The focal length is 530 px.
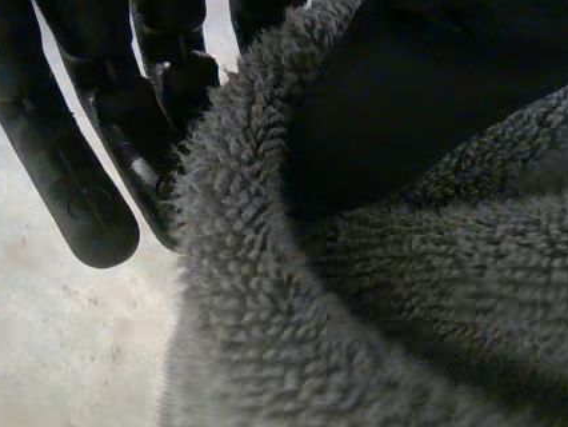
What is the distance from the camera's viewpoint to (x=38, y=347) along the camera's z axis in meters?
0.666

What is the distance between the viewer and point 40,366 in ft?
2.129

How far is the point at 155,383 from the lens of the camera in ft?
1.996

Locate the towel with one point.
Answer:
(415, 376)

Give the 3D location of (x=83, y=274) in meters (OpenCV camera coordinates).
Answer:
(-0.288, 0.087, 0.726)

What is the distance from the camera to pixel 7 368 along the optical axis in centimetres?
65.5

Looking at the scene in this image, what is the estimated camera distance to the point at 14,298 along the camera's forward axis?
72.2cm

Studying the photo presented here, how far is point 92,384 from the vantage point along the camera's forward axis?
621mm

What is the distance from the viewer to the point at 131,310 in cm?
67.6

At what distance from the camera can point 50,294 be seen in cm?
71.6
